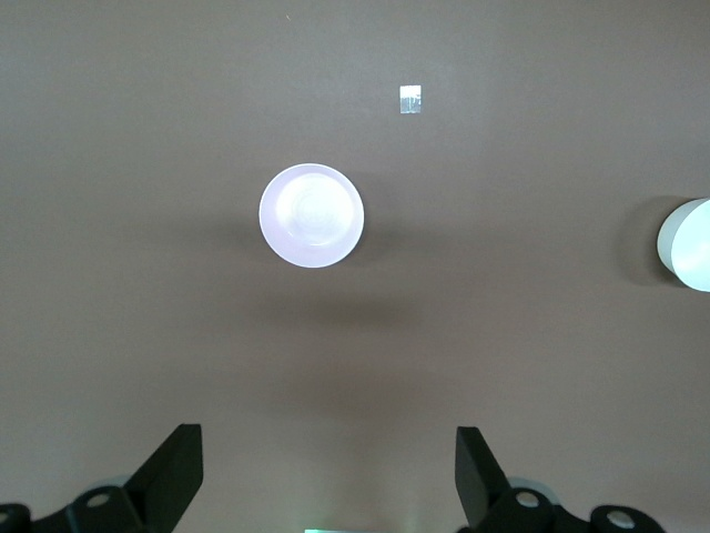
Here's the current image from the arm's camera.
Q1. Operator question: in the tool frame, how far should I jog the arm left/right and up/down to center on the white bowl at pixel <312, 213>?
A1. 5 centimeters left and 10 centimeters up

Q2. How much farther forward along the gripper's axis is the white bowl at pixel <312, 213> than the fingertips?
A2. Approximately 38 centimeters

